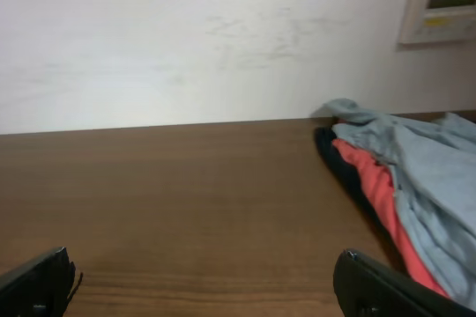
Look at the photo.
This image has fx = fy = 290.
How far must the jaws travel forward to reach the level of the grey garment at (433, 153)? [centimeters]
Roughly 24.3 centimeters ahead of the tips.
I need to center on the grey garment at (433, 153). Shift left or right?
Right, as far as I can tell.
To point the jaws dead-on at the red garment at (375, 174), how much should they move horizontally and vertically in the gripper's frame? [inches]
The alignment correction needed for the red garment at (375, 174) in the end effector's frame is 8.4 inches to the right and 3.7 inches down.
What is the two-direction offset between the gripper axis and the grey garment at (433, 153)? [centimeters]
Move 27.6 centimeters to the right and 6.6 centimeters down.
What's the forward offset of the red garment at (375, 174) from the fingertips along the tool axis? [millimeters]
Something like 243 millimeters.
